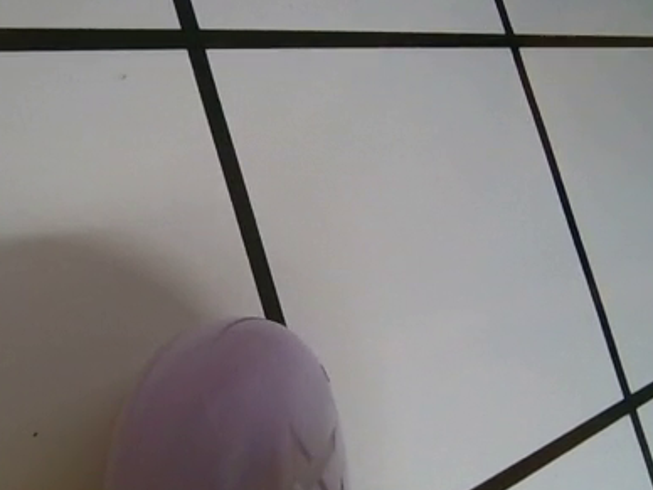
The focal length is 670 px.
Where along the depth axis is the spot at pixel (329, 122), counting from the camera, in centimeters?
13.9 cm
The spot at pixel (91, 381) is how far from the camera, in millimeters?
95 mm
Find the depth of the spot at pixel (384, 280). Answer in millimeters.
137 mm
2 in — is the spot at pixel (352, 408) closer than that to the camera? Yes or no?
no
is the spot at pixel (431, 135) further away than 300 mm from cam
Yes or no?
no
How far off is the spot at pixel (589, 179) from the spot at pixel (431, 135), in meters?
0.062 m
